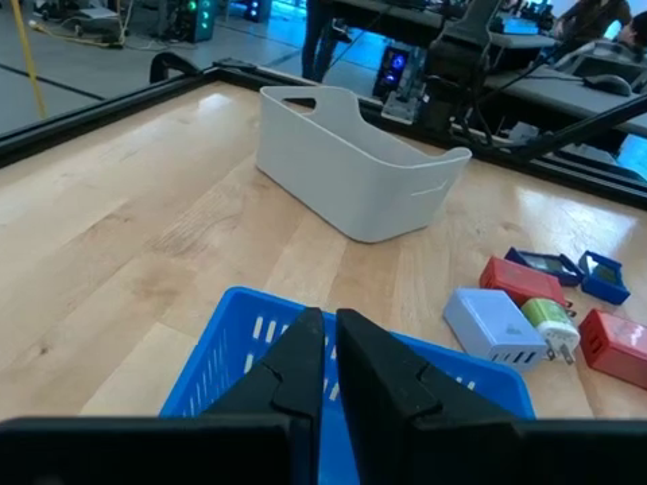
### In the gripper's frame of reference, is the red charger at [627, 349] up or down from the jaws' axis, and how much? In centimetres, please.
Move the gripper 12.2 centimetres down.

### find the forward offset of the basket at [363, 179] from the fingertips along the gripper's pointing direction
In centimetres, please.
27.5 centimetres along the approach axis.

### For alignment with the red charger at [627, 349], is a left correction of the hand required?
No.

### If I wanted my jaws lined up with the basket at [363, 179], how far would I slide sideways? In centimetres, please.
5.3 centimetres to the right, roughly.

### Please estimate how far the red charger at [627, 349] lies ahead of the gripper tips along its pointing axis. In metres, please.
Approximately 0.174 metres.

